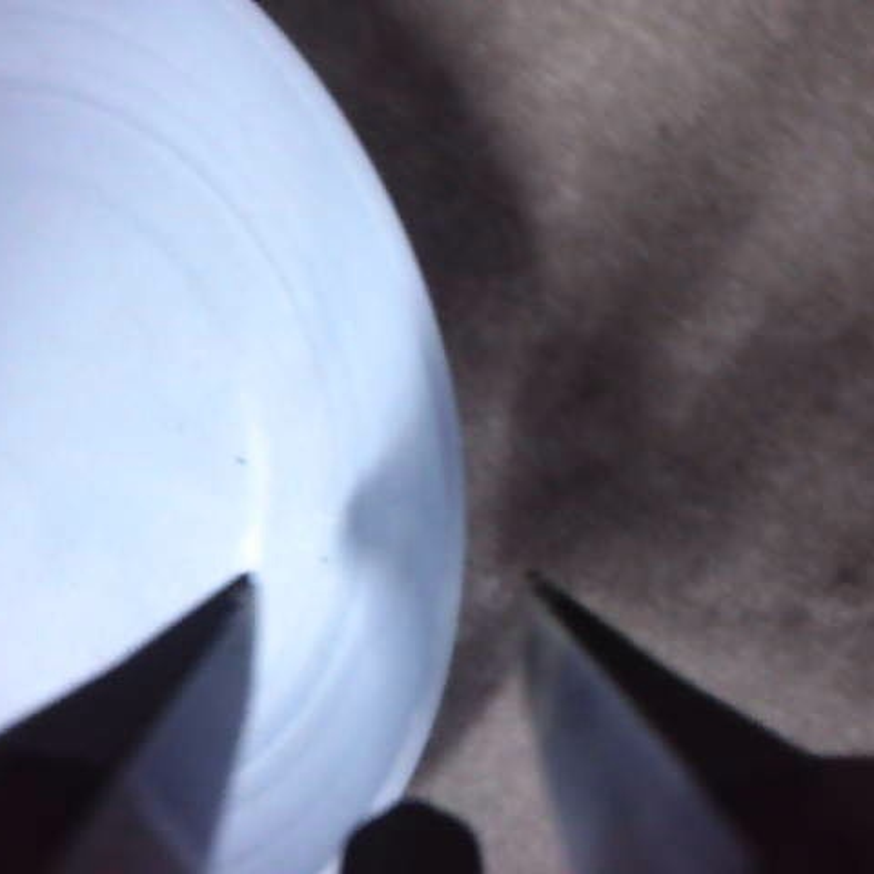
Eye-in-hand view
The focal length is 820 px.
Q1. Exercise: find the lateral displacement from the fingertips to the pale plate seen at [128, 368].
A1. The left/right gap between the gripper fingers and the pale plate seen at [128, 368] measures 51 mm left.

Q2. Teleop check: in the wrist view, should I jog up or down to line up with the pale plate seen at [128, 368], and how far?
A2. The gripper's vertical error to the pale plate seen at [128, 368], expressed in its own frame, is 28 mm up.

Q3. Give me the range from the camera to the pale plate seen at [128, 368].
A3. The camera's distance to the pale plate seen at [128, 368] comes out to 155 mm.

